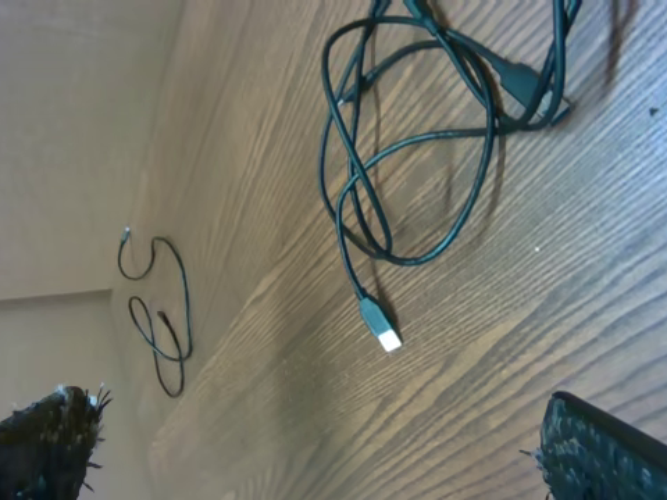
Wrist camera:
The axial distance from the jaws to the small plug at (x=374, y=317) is 19.6 centimeters.
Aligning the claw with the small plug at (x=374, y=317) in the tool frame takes 3.3 centimeters right and 10.5 centimeters down.
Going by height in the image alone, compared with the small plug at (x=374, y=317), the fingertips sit lower.
